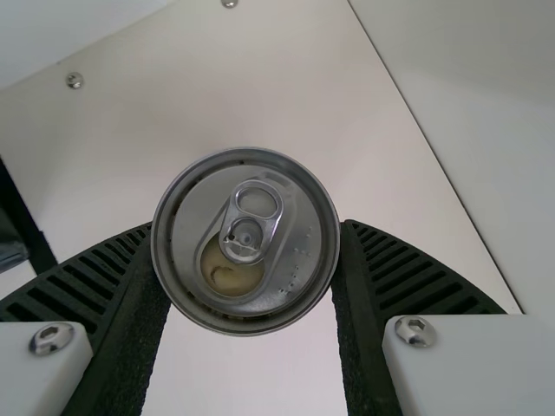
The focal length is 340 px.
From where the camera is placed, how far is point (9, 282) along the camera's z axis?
0.26 m

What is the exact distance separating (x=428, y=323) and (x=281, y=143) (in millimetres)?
210

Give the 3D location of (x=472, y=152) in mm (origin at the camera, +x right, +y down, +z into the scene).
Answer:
(141, -41, 247)

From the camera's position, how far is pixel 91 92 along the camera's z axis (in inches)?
10.37

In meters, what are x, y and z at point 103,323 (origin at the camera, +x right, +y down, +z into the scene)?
(-0.038, 0.025, 0.073)

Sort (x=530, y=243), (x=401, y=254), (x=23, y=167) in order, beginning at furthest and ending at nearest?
(x=23, y=167)
(x=530, y=243)
(x=401, y=254)

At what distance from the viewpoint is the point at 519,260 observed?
0.25 m

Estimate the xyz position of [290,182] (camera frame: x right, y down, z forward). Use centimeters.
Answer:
(0.4, -0.7, 10.0)

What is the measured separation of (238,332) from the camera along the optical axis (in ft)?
0.30

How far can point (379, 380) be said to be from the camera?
60mm

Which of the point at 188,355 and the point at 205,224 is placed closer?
the point at 205,224

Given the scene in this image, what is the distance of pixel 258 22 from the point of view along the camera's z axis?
26.4 centimetres

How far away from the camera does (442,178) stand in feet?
0.84

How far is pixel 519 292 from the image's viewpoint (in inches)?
10.21

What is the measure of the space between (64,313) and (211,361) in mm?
200

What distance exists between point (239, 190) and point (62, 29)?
0.24 metres

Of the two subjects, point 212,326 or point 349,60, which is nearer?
point 212,326

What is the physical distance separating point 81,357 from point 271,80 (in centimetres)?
23.8

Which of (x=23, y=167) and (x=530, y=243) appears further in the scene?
(x=23, y=167)

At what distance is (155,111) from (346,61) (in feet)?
0.50

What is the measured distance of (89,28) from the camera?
25.1cm

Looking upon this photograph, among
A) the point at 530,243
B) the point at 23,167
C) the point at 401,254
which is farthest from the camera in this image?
the point at 23,167

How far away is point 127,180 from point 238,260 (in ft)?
0.66
